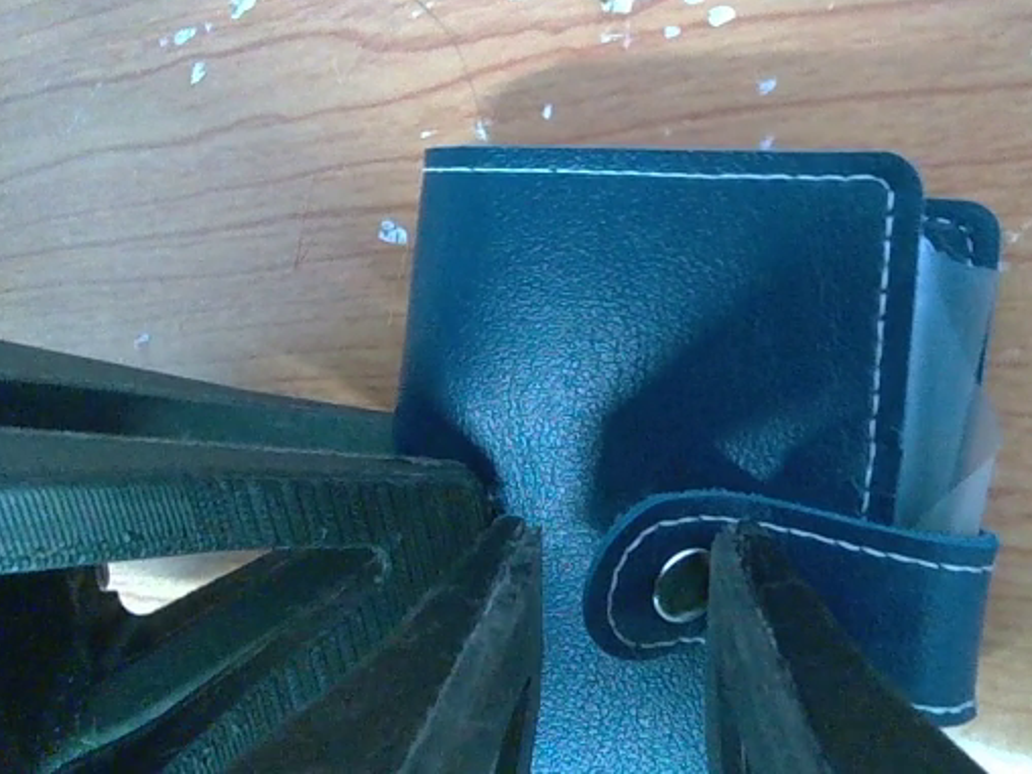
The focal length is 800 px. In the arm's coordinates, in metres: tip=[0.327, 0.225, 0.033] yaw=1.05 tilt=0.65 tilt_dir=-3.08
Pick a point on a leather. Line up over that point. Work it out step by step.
Leather: at (669, 332)
Going straight down, the gripper lands at: (633, 553)
Error right in the picture ≈ 0.003 m
Error up in the picture ≈ 0.026 m
Picture right, in the arm's axes = (cos(yaw), sin(yaw)) = (cos(1.05), sin(1.05)) = (0.498, 0.867)
Picture up, in the arm's axes = (-sin(yaw), cos(yaw)) = (-0.867, 0.498)
Move = error right × picture right + error up × picture up = 0.003 × (0.498, 0.867) + 0.026 × (-0.867, 0.498) = (-0.021, 0.016) m
Goal = tip + move = (0.327, 0.225) + (-0.021, 0.016) = (0.306, 0.241) m
Distance to move = √((-0.021)² + 0.016²) = 0.026 m
Lined up already (within 0.02 m)? 0.026 ≥ 0.02, so no
